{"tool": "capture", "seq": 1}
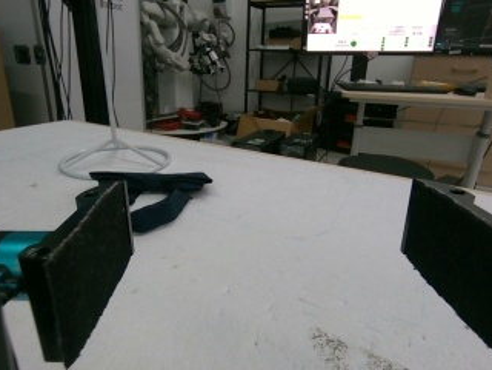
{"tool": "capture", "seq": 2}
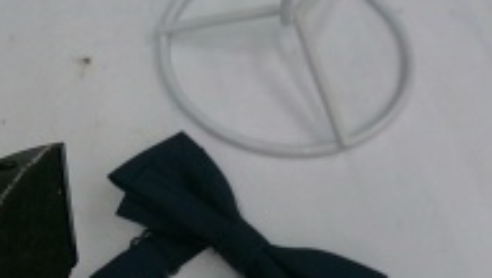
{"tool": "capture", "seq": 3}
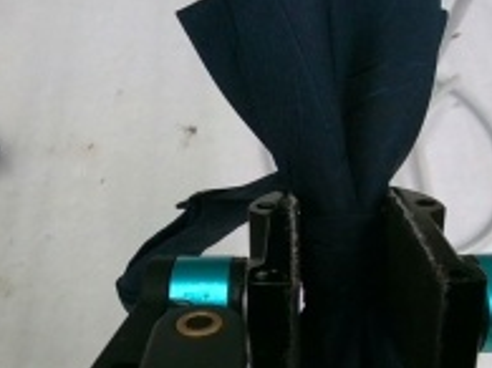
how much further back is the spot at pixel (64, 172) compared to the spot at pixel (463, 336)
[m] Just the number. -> 0.19
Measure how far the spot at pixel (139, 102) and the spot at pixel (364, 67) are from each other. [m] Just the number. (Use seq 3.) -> 0.22
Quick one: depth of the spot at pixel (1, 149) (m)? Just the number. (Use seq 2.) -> 0.26
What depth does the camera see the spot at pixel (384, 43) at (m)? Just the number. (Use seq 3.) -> 0.09
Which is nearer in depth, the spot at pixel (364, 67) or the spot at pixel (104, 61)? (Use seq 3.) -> spot at pixel (364, 67)
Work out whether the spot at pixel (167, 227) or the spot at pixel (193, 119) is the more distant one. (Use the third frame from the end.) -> spot at pixel (193, 119)
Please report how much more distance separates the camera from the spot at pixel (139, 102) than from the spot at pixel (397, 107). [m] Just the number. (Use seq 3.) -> 0.20
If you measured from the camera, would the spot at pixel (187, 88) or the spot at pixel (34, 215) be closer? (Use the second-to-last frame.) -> spot at pixel (34, 215)
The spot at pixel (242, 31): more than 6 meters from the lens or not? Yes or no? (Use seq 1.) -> No
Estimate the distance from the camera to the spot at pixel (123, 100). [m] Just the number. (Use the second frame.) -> 0.28
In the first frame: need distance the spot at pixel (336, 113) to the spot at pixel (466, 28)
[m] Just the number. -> 1.30
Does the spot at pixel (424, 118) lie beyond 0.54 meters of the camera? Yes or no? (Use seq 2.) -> No
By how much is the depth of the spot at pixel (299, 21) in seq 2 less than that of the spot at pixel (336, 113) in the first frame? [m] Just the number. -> 2.51
